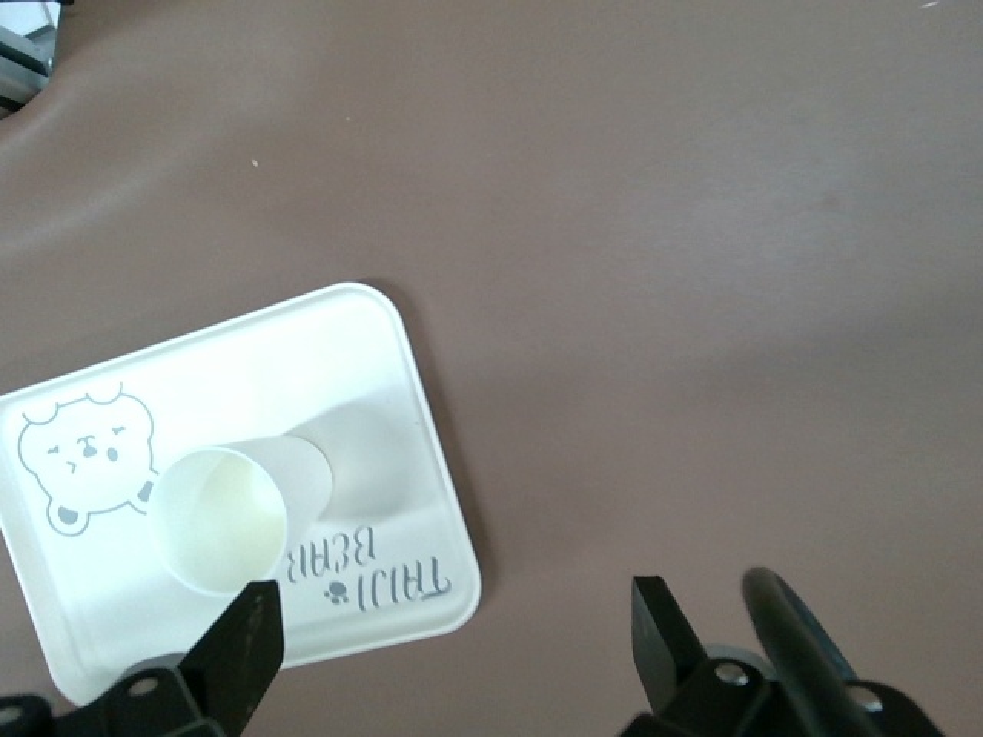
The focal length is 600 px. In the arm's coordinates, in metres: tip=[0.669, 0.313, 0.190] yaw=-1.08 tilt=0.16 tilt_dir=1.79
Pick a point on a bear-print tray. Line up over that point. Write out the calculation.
Bear-print tray: pixel (315, 367)
Going straight down, the gripper lands at: (525, 447)
Offset right in the image: about -0.128 m
Offset up in the image: about 0.048 m
Image right, in the arm's axes = (cos(yaw), sin(yaw)) = (cos(-1.08), sin(-1.08)) = (0.471, -0.882)
Image up, in the arm's axes = (-sin(yaw), cos(yaw)) = (0.882, 0.471)
Move = offset right * image right + offset up * image up = -0.128 * (0.471, -0.882) + 0.048 * (0.882, 0.471) = (-0.018, 0.136) m
New position = tip + move = (0.669, 0.313) + (-0.018, 0.136) = (0.651, 0.449) m
Length of the move = sqrt((-0.018)^2 + 0.136^2) = 0.137 m
Lined up before the move (within 0.02 m)? 0.137 >= 0.02, so no
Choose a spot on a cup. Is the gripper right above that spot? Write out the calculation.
Cup: pixel (231, 505)
Going straight down, the gripper lands at: (525, 447)
Offset right in the image: about -0.171 m
Offset up in the image: about -0.031 m
Image right, in the arm's axes = (cos(yaw), sin(yaw)) = (cos(-1.08), sin(-1.08)) = (0.471, -0.882)
Image up, in the arm's axes = (-sin(yaw), cos(yaw)) = (0.882, 0.471)
Move = offset right * image right + offset up * image up = -0.171 * (0.471, -0.882) + (-0.031) * (0.882, 0.471) = (-0.108, 0.136) m
New position = tip + move = (0.669, 0.313) + (-0.108, 0.136) = (0.561, 0.449) m
Length of the move = sqrt((-0.108)^2 + 0.136^2) = 0.174 m
Lined up (within 0.02 m)? 0.174 >= 0.02, so no
